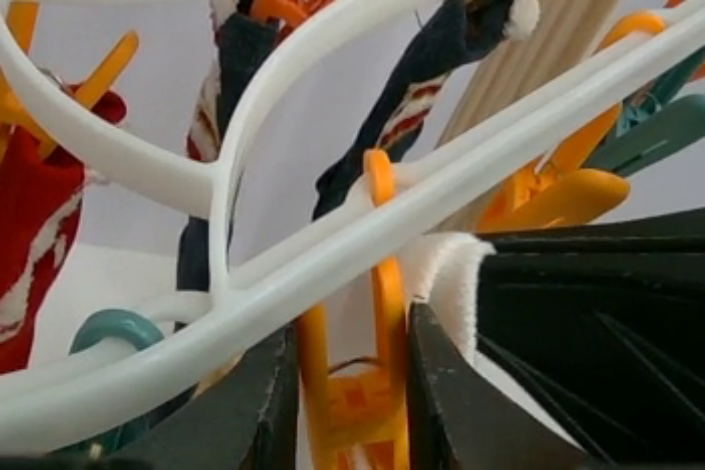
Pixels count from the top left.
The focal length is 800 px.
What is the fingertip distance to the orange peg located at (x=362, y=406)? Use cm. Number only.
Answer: 1.6
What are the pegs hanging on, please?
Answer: A white plastic drying frame
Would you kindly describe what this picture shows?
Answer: A dark two-fingered gripper is around an orange peg hooked on a white plastic hanging frame, with other orange and teal pegs and dark and red patterned fabric items hanging nearby.
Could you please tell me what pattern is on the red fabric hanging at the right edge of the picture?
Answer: The red fabric is actually at the left edge, and it has whitish patterned bands.
